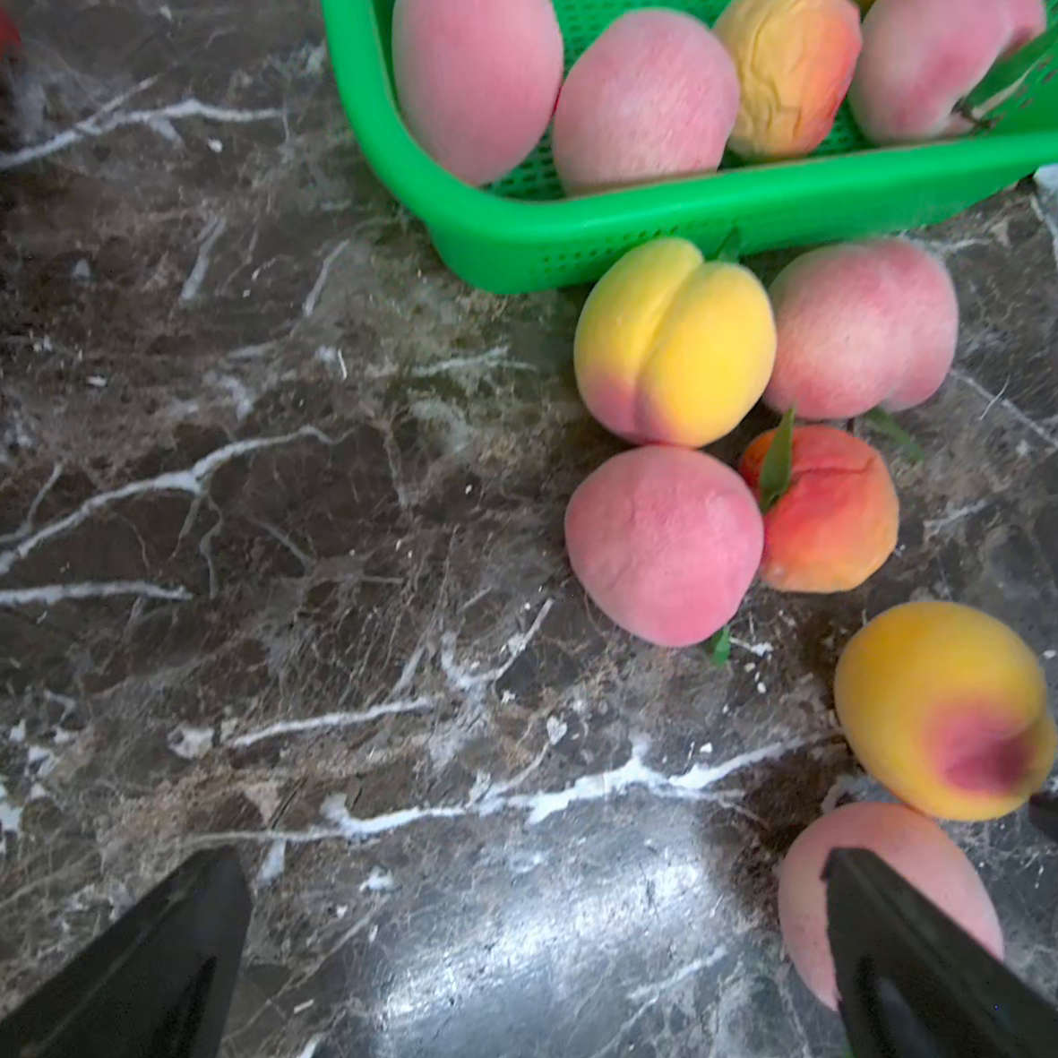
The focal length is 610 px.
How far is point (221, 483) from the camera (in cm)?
26.4
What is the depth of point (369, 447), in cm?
27.8
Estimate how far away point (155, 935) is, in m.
0.075
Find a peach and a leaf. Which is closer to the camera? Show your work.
Peach: at (666, 535), depth ≈ 22.1 cm
Leaf: at (779, 460), depth ≈ 24.9 cm
Comparison: 22.1 < 24.9
Closer: peach
